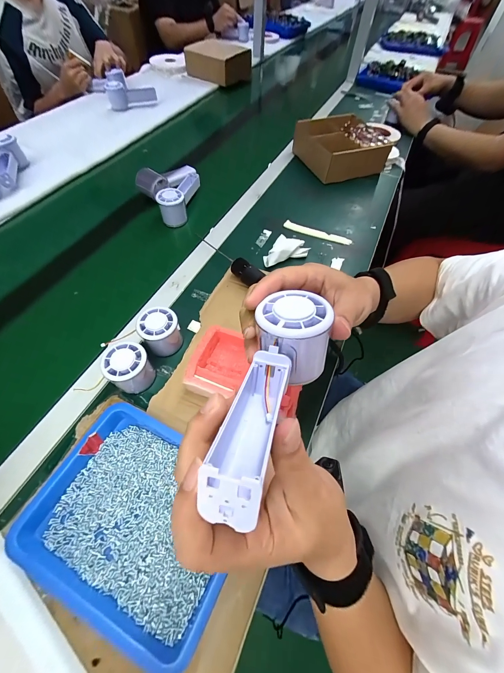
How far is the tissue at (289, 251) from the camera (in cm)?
53.6
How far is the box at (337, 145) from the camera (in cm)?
71.8
